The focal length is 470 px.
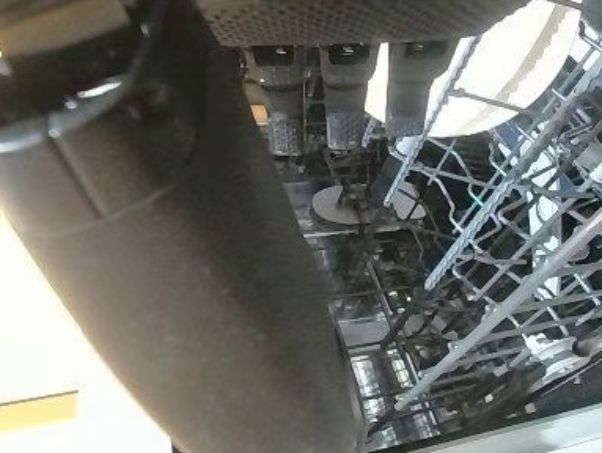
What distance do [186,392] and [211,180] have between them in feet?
0.097

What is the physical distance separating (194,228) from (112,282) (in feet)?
0.035

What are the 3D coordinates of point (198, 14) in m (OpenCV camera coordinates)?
(-0.011, -0.022, 0.050)

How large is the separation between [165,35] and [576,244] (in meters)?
0.171

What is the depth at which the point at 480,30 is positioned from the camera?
7.0 cm

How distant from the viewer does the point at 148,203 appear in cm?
4.6

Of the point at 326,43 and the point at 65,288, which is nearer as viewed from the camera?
the point at 65,288

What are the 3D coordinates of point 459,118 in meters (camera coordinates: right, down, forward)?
(0.131, -0.089, 0.396)

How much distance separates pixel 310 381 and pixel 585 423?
1.197ft

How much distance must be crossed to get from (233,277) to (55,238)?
0.061 feet

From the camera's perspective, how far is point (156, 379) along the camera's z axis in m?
0.060

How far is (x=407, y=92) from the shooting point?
13.1 cm

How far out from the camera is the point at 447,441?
32.3cm

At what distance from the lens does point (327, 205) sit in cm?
59.2

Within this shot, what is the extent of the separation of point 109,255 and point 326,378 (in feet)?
0.123

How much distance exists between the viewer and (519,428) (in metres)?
0.339

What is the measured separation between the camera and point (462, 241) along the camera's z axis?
32.6 centimetres

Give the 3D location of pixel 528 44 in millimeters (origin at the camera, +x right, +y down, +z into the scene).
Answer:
(167, -133, 353)

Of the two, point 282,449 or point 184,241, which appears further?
point 282,449

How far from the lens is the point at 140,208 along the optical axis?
4.6 centimetres
